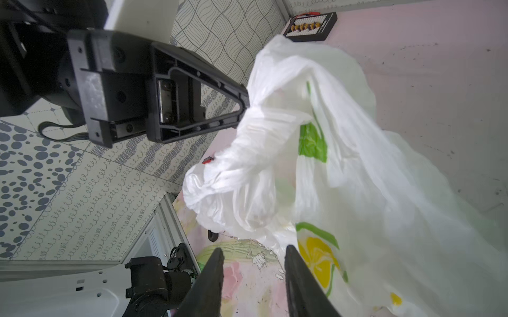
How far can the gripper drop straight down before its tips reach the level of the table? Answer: 24.4 centimetres.
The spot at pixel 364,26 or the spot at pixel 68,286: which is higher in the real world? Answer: The spot at pixel 68,286.
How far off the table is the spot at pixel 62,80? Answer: 33.9 centimetres.
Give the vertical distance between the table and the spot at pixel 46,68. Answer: 35.0 centimetres.
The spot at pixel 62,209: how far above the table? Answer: 22.6 centimetres.
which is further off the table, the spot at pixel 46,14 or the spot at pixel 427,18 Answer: The spot at pixel 46,14.
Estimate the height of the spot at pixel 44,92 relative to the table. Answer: 34.4 centimetres.
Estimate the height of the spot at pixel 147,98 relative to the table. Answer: 29.9 centimetres.
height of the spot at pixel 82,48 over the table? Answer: 33.7 centimetres.
